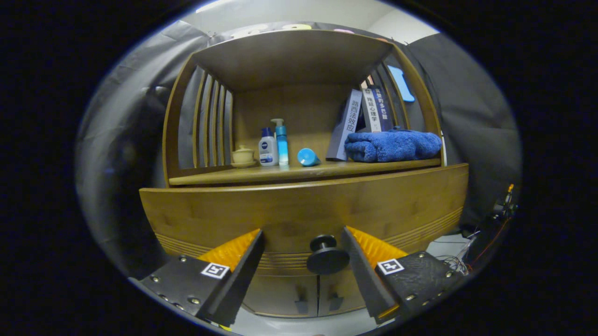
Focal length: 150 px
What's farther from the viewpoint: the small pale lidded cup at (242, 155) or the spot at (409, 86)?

The spot at (409, 86)

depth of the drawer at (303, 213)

152 mm

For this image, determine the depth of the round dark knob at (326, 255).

117 mm

